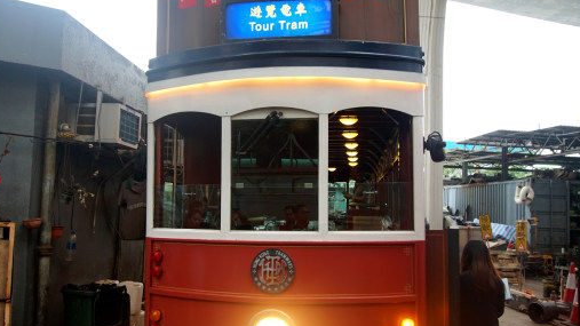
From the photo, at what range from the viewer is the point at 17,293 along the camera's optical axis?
554 cm

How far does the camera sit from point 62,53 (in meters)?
5.88

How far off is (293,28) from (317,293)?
6.62 feet

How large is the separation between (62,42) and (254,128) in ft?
11.9

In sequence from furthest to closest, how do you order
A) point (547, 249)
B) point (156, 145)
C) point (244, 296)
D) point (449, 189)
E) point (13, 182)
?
point (449, 189)
point (547, 249)
point (13, 182)
point (156, 145)
point (244, 296)

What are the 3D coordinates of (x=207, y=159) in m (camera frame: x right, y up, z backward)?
(-0.71, 0.03, -4.14)

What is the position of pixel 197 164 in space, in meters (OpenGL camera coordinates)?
(-0.84, -0.01, -4.35)

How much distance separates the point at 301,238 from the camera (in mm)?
3355

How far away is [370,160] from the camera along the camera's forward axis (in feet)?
16.0

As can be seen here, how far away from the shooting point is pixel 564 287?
10690 mm

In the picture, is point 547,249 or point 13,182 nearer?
point 13,182

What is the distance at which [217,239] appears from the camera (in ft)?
11.3

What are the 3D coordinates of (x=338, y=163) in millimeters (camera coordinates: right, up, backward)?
(389, -1, -3941)

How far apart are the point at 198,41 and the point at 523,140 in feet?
64.4

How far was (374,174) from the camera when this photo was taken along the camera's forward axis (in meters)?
5.07

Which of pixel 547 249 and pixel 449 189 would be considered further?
pixel 449 189

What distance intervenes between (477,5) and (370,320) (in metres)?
17.2

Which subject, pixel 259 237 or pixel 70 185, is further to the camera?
pixel 70 185

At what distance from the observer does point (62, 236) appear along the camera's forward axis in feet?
21.2

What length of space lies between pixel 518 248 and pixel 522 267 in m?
0.50

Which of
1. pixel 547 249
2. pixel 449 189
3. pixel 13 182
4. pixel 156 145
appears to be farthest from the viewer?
pixel 449 189

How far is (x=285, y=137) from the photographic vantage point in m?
3.58

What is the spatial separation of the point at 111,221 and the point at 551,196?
15005 mm
